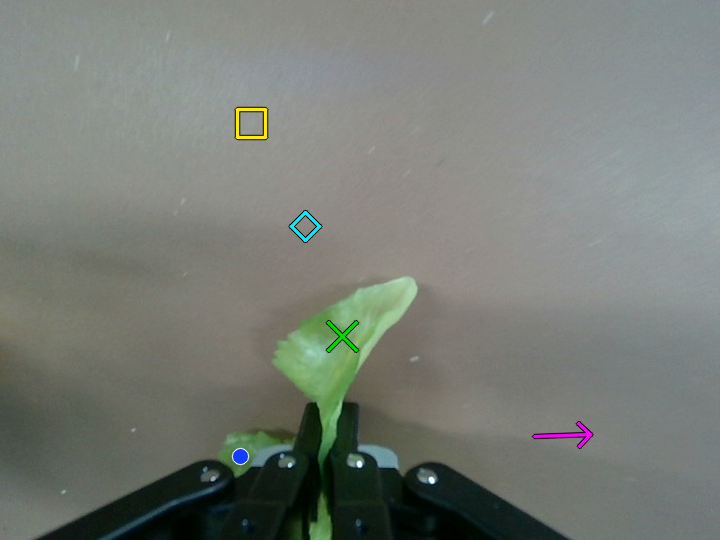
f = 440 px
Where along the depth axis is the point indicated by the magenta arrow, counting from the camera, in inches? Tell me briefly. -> Roughly 6.3 inches.
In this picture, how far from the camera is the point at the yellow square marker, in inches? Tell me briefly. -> Close to 6.1 inches.
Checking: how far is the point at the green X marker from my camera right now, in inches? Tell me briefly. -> That's 6.0 inches.
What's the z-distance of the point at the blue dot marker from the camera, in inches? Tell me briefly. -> Roughly 6.4 inches.
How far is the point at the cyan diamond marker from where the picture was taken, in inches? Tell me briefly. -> That's 6.2 inches.
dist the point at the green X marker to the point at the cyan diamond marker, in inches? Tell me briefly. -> Roughly 1.7 inches in a straight line.
